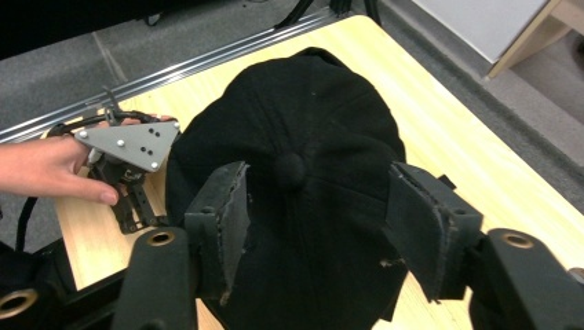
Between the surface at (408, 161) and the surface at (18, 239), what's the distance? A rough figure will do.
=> distance from the surface at (408, 161) to the surface at (18, 239) is roughly 61 cm
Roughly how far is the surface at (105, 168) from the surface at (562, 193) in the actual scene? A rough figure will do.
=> The distance of the surface at (105, 168) from the surface at (562, 193) is about 143 cm.
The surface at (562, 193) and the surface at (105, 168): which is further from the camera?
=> Between the surface at (562, 193) and the surface at (105, 168), the more distant from the lens is the surface at (562, 193).
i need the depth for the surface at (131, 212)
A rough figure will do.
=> The distance from the camera to the surface at (131, 212) is 31 cm.
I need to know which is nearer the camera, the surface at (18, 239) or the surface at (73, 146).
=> Between the surface at (18, 239) and the surface at (73, 146), the one more in the foreground is the surface at (73, 146).
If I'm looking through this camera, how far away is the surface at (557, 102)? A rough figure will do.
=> Looking through the camera, the surface at (557, 102) is about 130 cm away.
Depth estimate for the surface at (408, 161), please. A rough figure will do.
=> The range from the camera to the surface at (408, 161) is 43 cm.
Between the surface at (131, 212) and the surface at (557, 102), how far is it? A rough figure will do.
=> The distance of the surface at (557, 102) from the surface at (131, 212) is about 169 cm.
